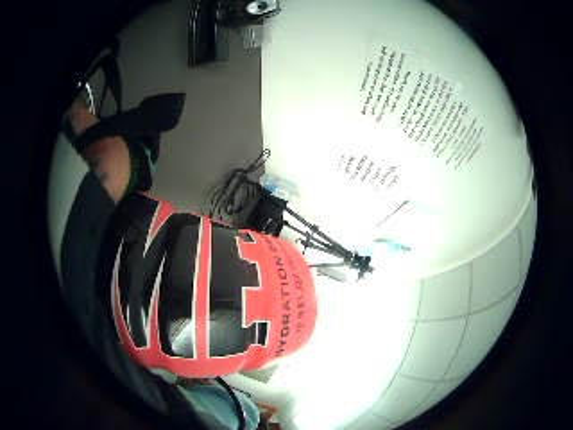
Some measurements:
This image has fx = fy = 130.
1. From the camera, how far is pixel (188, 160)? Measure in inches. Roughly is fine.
10 inches.
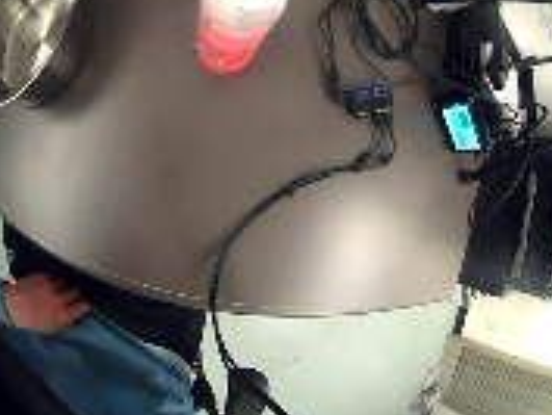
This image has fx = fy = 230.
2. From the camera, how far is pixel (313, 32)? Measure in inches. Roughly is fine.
11 inches.
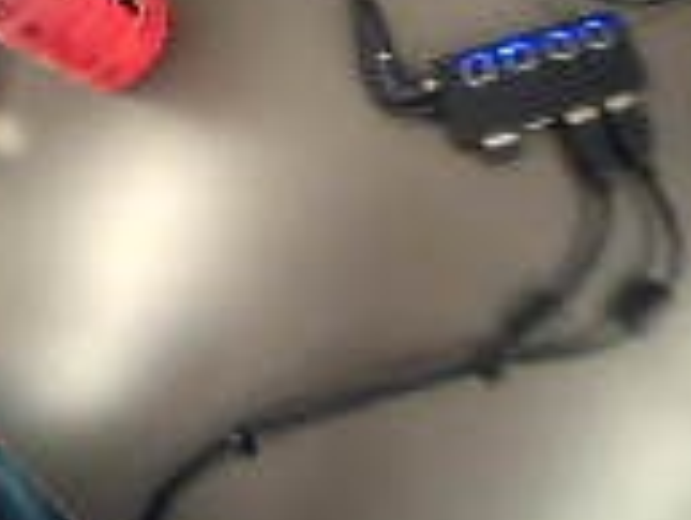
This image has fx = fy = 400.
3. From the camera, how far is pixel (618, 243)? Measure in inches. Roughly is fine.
6 inches.
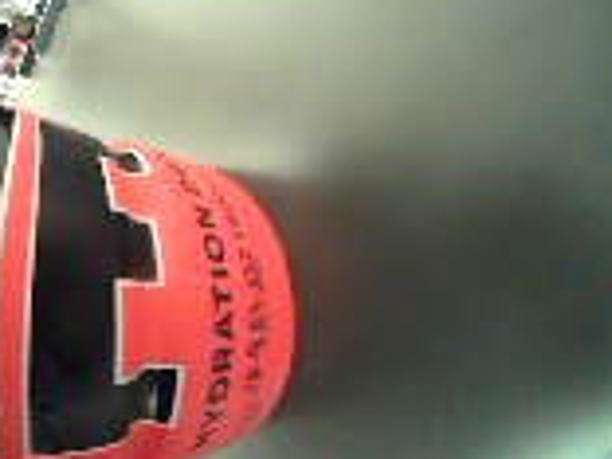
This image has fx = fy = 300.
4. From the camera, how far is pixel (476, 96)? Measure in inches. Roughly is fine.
3 inches.
